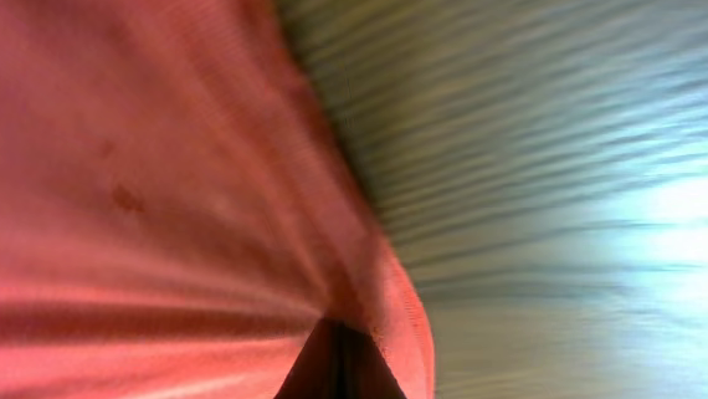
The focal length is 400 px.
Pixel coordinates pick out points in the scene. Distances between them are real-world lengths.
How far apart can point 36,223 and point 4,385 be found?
0.08 metres

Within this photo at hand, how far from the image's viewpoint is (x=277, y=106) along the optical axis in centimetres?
7.1

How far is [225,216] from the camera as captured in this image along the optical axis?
0.275ft

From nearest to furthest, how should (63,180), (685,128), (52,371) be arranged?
(685,128) < (63,180) < (52,371)

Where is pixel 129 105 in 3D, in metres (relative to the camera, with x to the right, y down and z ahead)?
(-0.042, -0.018, 0.074)

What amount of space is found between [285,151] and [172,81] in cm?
2.4

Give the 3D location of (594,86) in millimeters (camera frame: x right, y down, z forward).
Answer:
(37, -17, 62)

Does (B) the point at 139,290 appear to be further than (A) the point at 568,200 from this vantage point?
Yes

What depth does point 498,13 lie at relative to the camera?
0.194ft

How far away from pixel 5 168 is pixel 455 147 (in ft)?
0.31

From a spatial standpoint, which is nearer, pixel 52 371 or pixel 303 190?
pixel 303 190

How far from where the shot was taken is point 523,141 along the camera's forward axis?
2.68 inches

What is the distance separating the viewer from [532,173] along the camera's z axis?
71 mm

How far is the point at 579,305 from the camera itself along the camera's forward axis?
8.3 cm

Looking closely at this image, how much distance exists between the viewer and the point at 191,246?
3.49 inches

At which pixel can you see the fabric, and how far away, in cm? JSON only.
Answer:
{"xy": [134, 155], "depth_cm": 8.0}

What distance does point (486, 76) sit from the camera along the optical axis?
0.209ft

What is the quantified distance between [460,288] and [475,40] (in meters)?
0.05
